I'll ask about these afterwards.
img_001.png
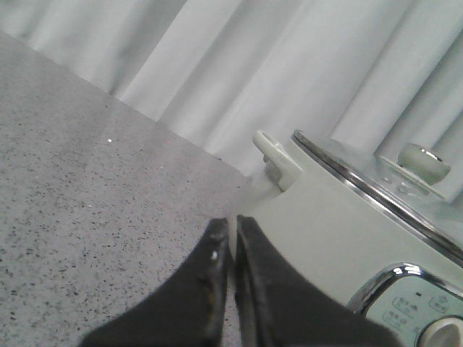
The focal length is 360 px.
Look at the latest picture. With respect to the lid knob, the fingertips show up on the left side of the frame.
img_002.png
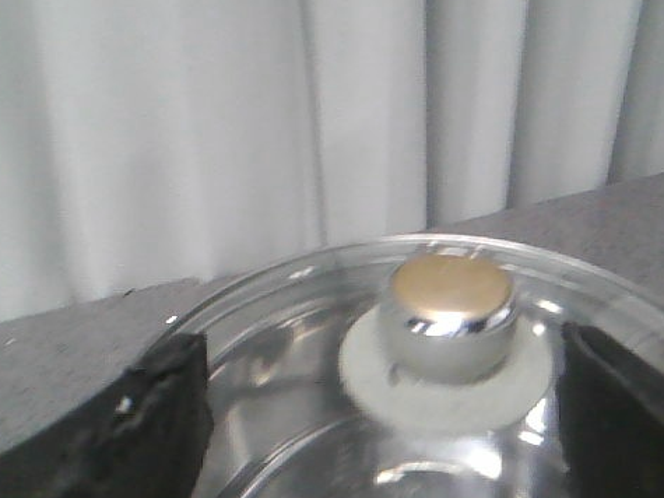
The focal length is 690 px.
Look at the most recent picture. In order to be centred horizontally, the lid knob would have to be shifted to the left.
